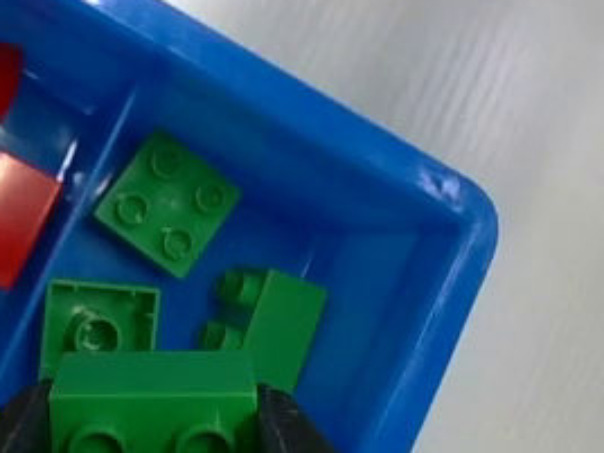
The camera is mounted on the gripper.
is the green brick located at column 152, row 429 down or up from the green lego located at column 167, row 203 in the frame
Down
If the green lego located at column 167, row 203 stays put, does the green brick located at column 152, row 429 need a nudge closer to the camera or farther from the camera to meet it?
Farther
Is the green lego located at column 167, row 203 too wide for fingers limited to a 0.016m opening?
Yes
